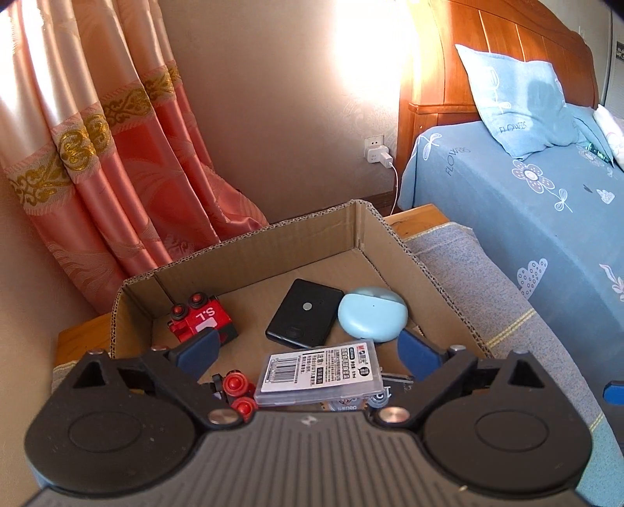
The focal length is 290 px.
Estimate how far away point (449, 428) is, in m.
0.05
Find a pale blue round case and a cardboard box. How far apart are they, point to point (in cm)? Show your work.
Pale blue round case: pixel (371, 312), depth ≈ 23.0 cm
Cardboard box: pixel (390, 242), depth ≈ 24.5 cm
Gap across the image ≈ 6.1 cm
Depth gap = 24.5 − 23.0 = 1.5 cm
Distance = √(gap across the image² + depth gap²) = √(6.1² + 1.5²) = 6.3 cm
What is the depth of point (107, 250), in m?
0.34
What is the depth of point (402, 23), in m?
0.62
